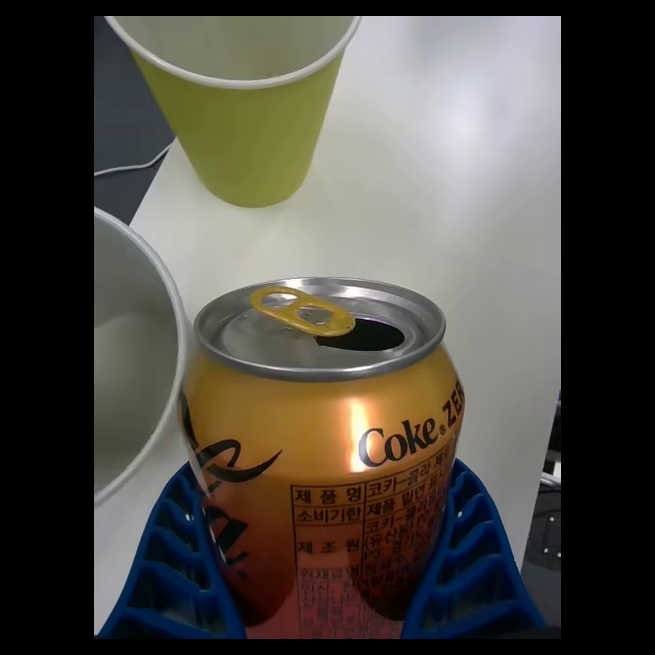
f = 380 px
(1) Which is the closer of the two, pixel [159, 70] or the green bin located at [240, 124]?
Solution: pixel [159, 70]
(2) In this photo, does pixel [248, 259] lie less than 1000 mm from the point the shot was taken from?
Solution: yes
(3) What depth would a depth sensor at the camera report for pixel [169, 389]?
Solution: around 436 mm
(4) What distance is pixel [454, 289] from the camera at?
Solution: around 526 mm
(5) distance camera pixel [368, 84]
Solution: around 576 mm
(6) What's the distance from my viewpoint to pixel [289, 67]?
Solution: around 452 mm
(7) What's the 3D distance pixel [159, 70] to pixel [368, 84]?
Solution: around 399 mm
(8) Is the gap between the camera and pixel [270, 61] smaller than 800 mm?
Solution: yes
